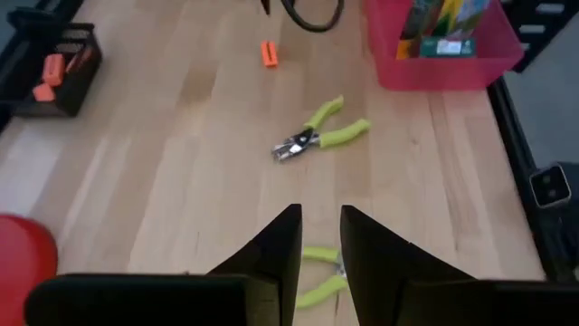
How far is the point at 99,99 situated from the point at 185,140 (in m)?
0.165

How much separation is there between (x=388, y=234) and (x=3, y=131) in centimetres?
56.3

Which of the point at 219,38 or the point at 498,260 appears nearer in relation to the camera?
the point at 498,260

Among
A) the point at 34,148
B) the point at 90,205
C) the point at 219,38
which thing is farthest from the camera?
the point at 219,38

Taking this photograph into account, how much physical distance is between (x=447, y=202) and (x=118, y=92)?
501 millimetres

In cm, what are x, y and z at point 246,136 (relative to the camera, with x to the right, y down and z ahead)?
(-6.5, -4.2, 41.6)

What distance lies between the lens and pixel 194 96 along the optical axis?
17.73 inches

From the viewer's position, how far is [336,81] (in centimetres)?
46.4

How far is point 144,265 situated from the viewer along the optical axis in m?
0.334

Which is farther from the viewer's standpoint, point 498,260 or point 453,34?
point 453,34

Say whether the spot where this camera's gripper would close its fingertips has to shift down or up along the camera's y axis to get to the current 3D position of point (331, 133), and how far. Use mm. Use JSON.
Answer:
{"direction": "up", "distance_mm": 63}

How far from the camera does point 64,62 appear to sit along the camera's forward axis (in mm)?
475

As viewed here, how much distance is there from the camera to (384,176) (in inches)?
15.22

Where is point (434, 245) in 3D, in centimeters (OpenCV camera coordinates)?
(16.8, 9.4, 34.4)

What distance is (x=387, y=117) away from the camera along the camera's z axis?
43.1cm

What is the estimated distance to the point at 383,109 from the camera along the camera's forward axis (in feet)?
1.438

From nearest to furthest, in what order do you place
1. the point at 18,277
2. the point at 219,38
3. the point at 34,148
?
the point at 18,277
the point at 34,148
the point at 219,38

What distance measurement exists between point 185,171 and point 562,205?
0.456m

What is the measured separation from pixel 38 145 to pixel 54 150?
28 mm

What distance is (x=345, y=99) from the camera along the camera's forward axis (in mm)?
447

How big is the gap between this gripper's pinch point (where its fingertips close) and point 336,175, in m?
0.282

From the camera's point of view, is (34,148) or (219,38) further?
(219,38)

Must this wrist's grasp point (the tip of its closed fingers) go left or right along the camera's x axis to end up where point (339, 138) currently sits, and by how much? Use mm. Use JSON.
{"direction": "right", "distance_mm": 54}

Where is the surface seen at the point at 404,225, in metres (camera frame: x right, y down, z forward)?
(0.137, 0.073, 0.356)

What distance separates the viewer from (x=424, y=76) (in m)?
0.421

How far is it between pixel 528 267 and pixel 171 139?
18.75 inches

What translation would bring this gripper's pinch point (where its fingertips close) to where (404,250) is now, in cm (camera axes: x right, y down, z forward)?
(1.7, 0.1, -4.0)
